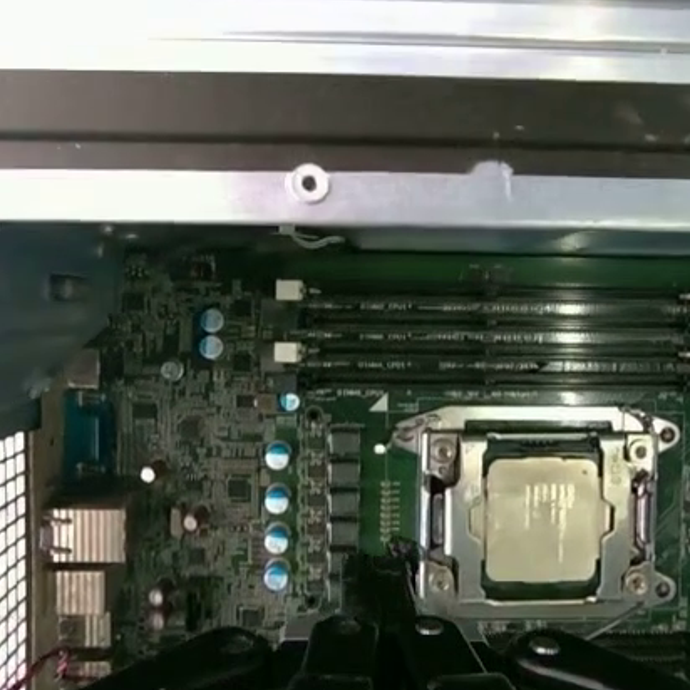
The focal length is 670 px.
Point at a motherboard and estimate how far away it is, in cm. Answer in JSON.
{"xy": [612, 447], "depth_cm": 23.1}
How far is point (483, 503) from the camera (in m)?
0.23
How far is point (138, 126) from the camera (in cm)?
8.2
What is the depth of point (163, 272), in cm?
23.3
